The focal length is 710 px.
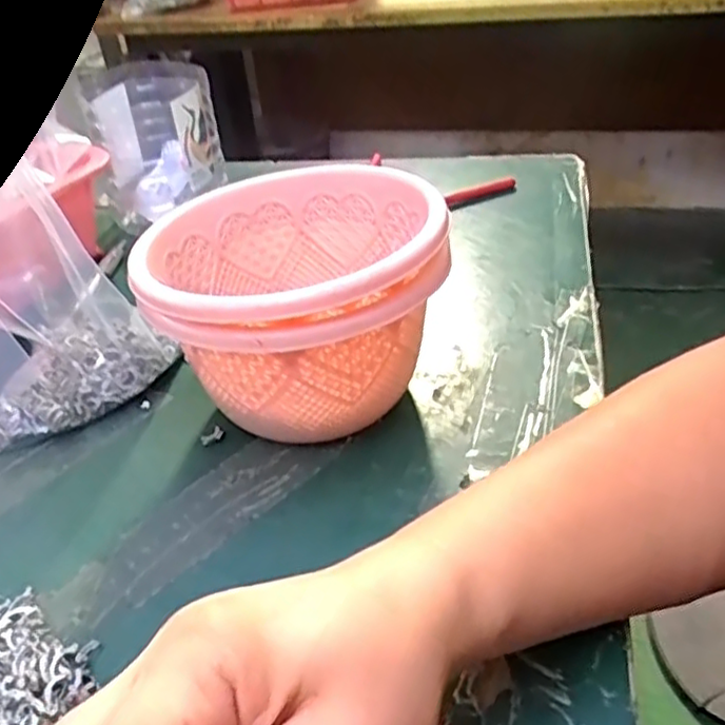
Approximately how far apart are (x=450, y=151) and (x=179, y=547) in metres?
1.990

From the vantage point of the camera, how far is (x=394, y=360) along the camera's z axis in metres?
0.332

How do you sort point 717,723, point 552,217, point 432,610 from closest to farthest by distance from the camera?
point 432,610 → point 552,217 → point 717,723

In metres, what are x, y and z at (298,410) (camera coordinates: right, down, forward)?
(-0.029, 0.022, 0.327)

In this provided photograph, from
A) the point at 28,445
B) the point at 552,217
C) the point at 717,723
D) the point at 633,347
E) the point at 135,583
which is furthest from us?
the point at 633,347

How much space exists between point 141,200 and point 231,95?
4.667ft

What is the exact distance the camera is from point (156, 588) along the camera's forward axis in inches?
11.66

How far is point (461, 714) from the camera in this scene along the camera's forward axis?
0.787 feet

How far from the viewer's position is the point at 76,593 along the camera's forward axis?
0.298 m

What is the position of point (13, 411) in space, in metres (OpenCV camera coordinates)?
(-0.187, 0.026, 0.380)

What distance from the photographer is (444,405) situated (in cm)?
37.6

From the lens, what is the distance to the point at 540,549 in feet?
0.714

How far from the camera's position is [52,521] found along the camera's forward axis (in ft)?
1.092

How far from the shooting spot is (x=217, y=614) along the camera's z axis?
17.1 centimetres

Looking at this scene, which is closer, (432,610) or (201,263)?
(432,610)

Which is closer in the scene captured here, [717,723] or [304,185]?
[304,185]

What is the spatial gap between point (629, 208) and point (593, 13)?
43.89 inches

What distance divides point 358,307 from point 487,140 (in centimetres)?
187.7

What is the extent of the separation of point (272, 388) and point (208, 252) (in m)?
0.109

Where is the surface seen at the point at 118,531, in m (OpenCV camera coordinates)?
(-0.111, 0.077, 0.324)

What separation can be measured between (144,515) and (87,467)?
0.055 m

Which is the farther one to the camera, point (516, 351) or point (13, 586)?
point (516, 351)

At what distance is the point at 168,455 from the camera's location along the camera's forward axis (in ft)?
1.191
